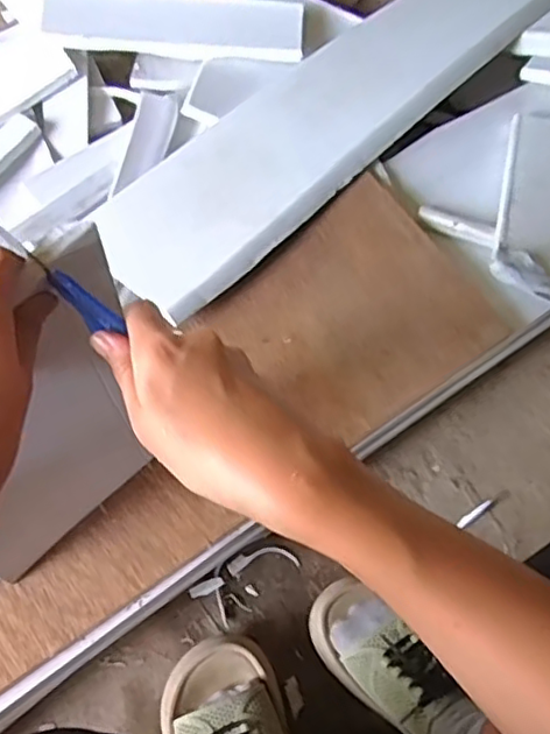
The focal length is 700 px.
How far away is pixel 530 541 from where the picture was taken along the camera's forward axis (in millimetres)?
663

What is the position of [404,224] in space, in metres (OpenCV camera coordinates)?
(0.120, -0.130, 0.684)

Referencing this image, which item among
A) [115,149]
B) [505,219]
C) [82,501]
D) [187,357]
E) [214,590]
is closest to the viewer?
[187,357]

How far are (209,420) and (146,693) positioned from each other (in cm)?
41.7

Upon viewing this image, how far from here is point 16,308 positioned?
32.3 cm

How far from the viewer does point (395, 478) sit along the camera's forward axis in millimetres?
681

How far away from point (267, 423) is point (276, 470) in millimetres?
22

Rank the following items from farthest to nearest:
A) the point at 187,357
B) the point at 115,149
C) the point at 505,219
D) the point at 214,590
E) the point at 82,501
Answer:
the point at 115,149
the point at 505,219
the point at 214,590
the point at 82,501
the point at 187,357

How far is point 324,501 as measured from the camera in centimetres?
26.6

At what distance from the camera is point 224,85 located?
0.80 m

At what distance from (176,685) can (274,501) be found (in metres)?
0.38

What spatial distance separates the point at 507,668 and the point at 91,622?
379 millimetres

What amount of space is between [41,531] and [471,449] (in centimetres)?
41.5

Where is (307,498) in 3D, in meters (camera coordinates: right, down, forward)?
(0.012, 0.051, 0.266)

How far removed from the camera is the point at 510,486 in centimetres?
68.7

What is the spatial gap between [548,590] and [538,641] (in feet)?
0.08

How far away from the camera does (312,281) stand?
26.19 inches

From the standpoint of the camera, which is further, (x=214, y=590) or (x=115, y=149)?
(x=115, y=149)

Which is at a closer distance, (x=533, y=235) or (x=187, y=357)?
(x=187, y=357)

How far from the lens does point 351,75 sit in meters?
0.79

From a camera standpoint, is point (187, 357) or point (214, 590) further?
point (214, 590)

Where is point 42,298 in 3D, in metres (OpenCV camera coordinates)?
(-0.115, -0.033, 0.346)

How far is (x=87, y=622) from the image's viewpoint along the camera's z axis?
0.54 metres
